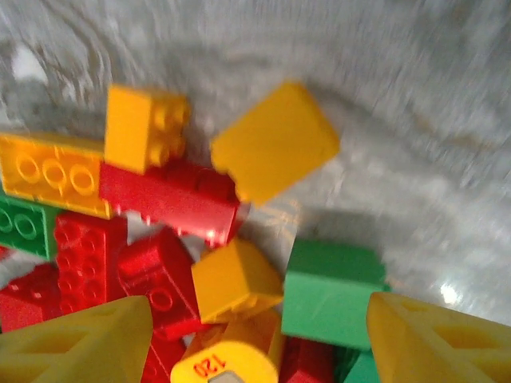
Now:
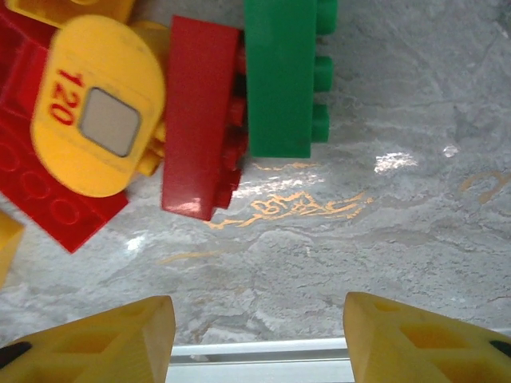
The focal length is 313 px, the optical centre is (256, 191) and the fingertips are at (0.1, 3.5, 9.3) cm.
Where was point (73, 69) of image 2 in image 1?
[223, 358]
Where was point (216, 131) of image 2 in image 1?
out of view
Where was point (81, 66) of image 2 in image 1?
[228, 359]
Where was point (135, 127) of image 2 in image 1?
out of view
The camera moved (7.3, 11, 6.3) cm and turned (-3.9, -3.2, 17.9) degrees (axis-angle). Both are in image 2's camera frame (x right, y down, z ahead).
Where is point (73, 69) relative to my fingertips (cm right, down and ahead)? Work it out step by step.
Match in image 1: (223, 358)
Lens distortion: small
Corrected for the turn = (223, 358) rotated by (3.9, 3.2, -17.9) degrees = (289, 331)
Parallax in y = 331 - 69 = 262 px
Pixels from centre = 331 - 191 = 140 px
Depth = (focal length · move down - pixels from centre · move ahead) / parallax = (313 · 11 - 140 · 6.3) / 262 = (3443 - 882) / 262 = 2561 / 262 = 9.8 cm
Right of the camera = (x - centre x) · depth / focal length = (73 - 256) · 9.8 / 313 = -5.7 cm
Down from the camera = (y - centre y) · depth / focal length = (69 - 191) · 9.8 / 313 = -3.8 cm
From the fingertips = (right, down, depth) - fingertips = (-5.7, -3.8, 9.8) - (0.1, 3.5, 9.3) = (-5.8, -7.3, 0.5) cm
Between the fingers? no
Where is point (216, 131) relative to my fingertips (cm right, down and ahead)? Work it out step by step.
Match in image 1: out of view, so can't triangulate
Depth ≈ 9.7 cm
Right of the camera = (x - centre x) · depth / focal length = (216 - 256) · 9.7 / 313 = -1.2 cm
Down from the camera = (y - centre y) · depth / focal length = (131 - 191) · 9.7 / 313 = -1.9 cm
From the fingertips = (right, down, depth) - fingertips = (-1.2, -1.9, 9.7) - (0.1, 3.5, 9.3) = (-1.3, -5.4, 0.4) cm
Between the fingers? no
